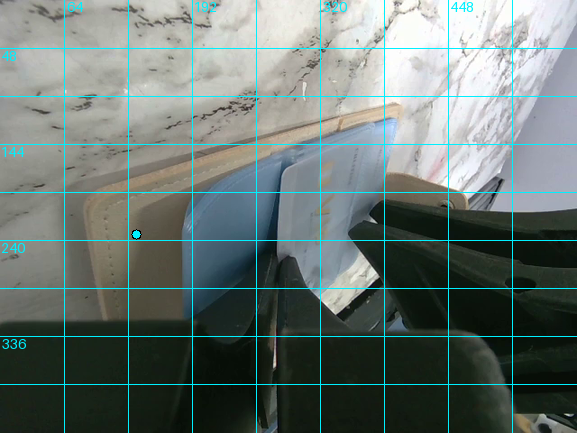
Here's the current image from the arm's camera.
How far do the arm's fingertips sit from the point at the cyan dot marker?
roughly 6.8 centimetres
